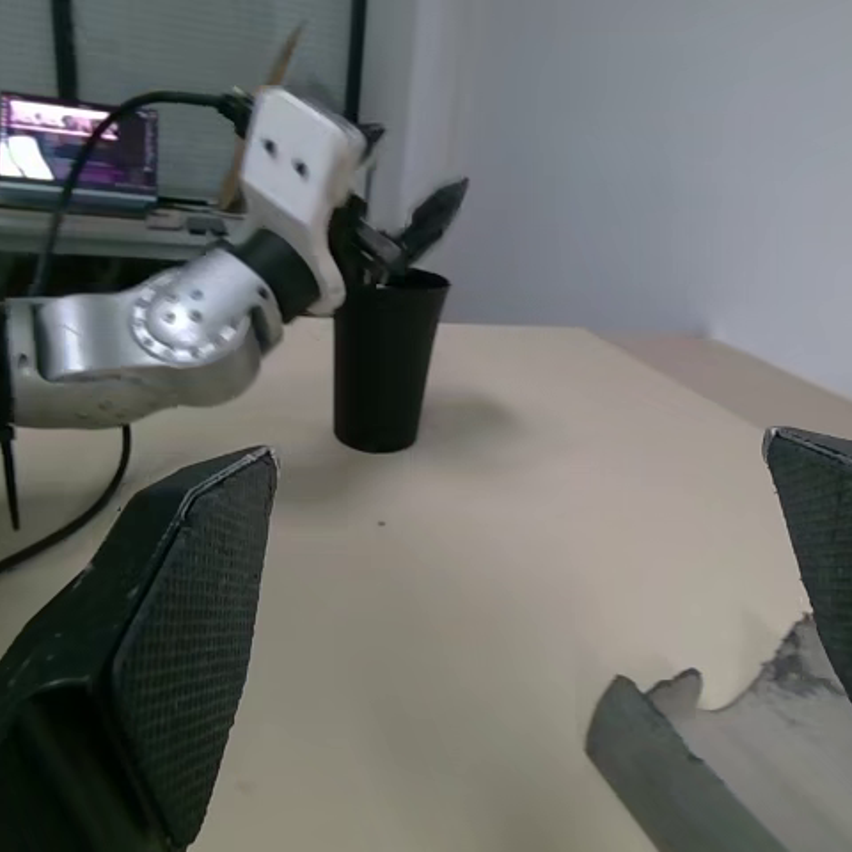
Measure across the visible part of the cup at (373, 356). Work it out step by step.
Real span ≈ 6.2 cm
Edge pixels: (336, 349), (428, 368)
Span in pixels = √((428 − 336)² + (368 − 349)²) = 94 px
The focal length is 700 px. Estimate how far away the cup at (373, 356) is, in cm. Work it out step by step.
Depth = focal length × real span ÷ span in pixels = 700 × 6.2 ÷ 94 = 46.2 cm
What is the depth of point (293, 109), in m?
0.309
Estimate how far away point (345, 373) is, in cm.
45.2
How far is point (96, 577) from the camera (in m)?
0.064
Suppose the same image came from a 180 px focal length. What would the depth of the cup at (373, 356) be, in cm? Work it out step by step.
Depth = focal length × real span ÷ span in pixels = 180 × 6.2 ÷ 94 = 11.9 cm
